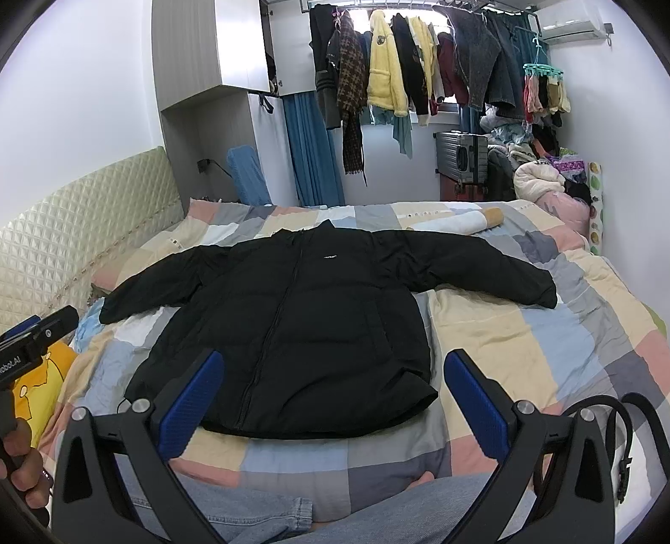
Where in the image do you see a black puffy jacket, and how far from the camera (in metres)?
(293, 331), 0.467 metres

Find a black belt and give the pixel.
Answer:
[628, 424]

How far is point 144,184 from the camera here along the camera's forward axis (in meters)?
1.040

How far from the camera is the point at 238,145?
5.043 feet

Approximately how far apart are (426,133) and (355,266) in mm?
2144

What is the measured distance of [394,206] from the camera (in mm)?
1103

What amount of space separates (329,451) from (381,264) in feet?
1.474

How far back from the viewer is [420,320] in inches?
18.42

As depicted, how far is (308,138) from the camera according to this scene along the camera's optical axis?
2166 mm

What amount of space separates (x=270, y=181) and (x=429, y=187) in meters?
1.582

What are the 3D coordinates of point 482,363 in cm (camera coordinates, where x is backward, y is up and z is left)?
(-39.9, -16.6, -27.0)

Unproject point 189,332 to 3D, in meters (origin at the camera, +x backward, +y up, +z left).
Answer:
(-0.513, -0.137, 0.329)

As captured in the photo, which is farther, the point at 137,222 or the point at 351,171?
the point at 351,171

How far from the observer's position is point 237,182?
130.2cm

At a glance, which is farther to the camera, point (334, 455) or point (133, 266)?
point (133, 266)

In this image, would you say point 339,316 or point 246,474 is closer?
point 246,474

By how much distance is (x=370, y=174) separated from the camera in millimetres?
2420

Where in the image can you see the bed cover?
(527, 343)

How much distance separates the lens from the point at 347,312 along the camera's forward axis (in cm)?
50.8

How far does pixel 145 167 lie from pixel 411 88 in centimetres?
148.1
